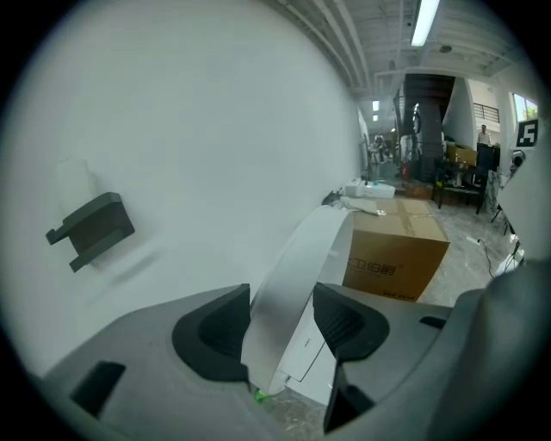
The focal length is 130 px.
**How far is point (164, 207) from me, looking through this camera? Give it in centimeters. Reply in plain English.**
Seen from the camera, point (164, 207) lies at a depth of 27.3 centimeters.

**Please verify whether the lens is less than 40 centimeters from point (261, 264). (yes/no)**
no

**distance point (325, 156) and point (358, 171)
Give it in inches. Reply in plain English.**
Point (325, 156) and point (358, 171) are 85.4 inches apart.

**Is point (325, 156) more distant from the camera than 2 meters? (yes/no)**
no

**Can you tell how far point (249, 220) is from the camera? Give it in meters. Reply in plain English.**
Point (249, 220) has a depth from the camera of 0.499 meters.

